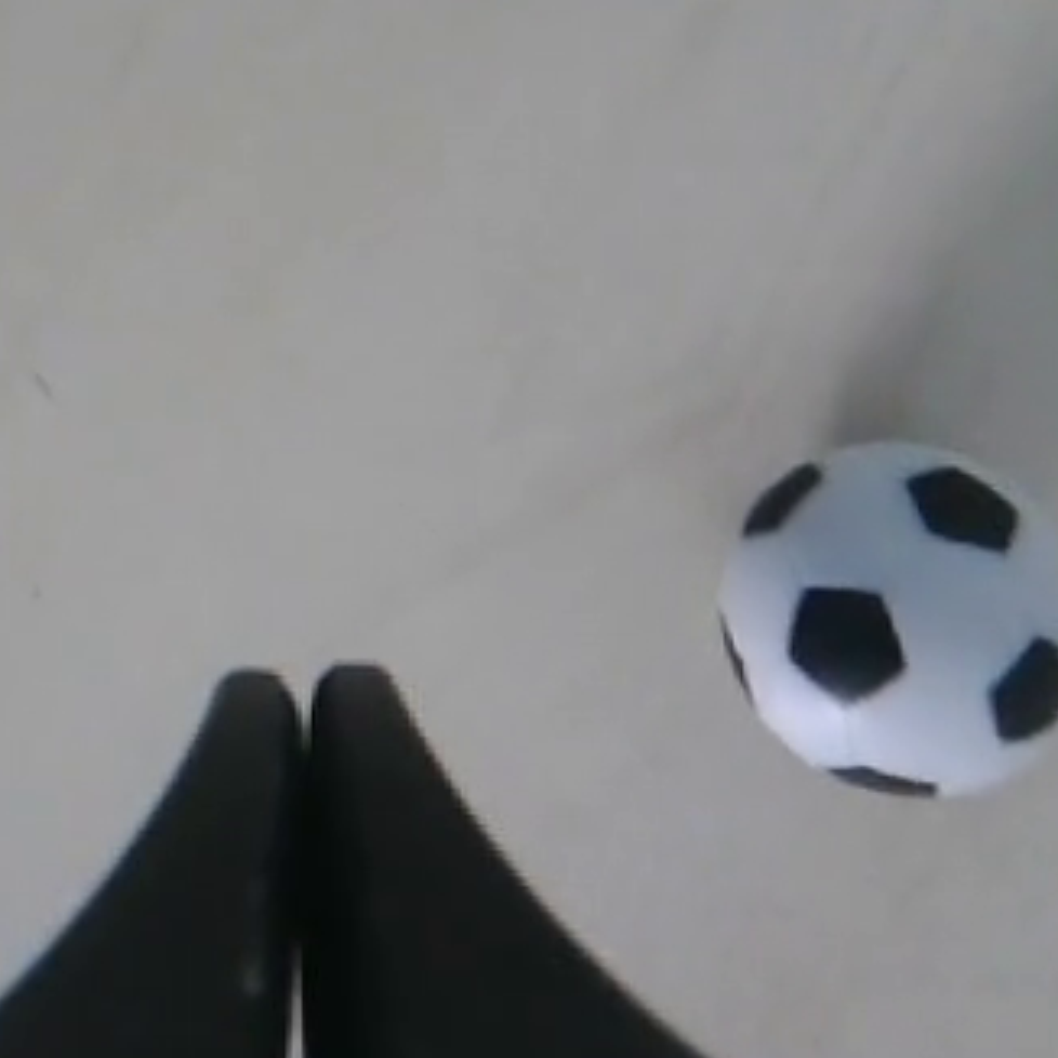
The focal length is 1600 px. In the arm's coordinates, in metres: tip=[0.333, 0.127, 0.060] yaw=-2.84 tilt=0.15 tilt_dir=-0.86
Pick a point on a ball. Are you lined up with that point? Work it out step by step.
Ball: at (900, 602)
Where the gripper would land: (340, 506)
Error right in the image ≈ 0.055 m
Error up in the image ≈ 0.004 m
Image right, in the arm's axes = (cos(yaw), sin(yaw)) = (cos(-2.84), sin(-2.84)) = (-0.955, -0.297)
Image up, in the arm's axes = (-sin(yaw), cos(yaw)) = (0.297, -0.955)
Move = error right · image right + error up · image up = 0.055 · (-0.955, -0.297) + 0.004 · (0.297, -0.955) = (-0.051, -0.020) m
New position = tip + move = (0.333, 0.127) + (-0.051, -0.020) = (0.282, 0.107) m
Length of the move = √((-0.051)² + (-0.020)²) = 0.055 m
Lined up (within 0.02 m)? 0.055 ≥ 0.02, so no
